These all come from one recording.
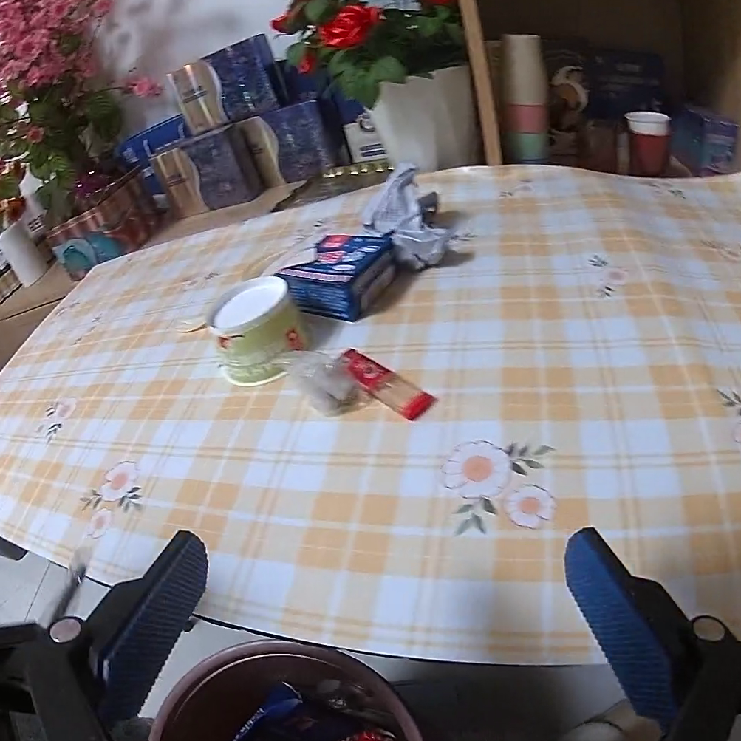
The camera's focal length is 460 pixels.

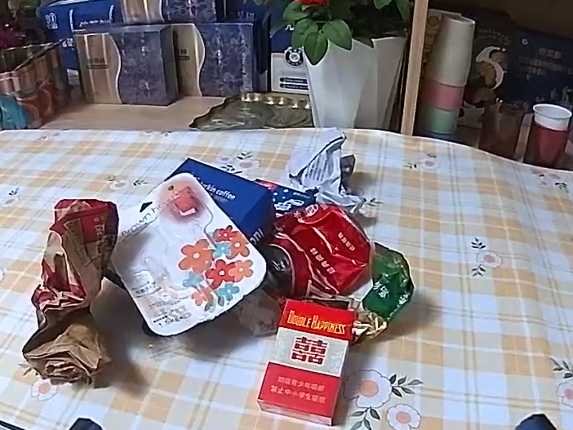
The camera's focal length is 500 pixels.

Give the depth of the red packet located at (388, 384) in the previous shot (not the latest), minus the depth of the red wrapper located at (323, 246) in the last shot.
-18.2 centimeters
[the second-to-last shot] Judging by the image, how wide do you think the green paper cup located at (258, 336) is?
7.2 centimeters
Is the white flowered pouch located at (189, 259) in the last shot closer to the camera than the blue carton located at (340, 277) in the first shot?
no
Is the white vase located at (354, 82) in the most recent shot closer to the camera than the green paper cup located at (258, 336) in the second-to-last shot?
no
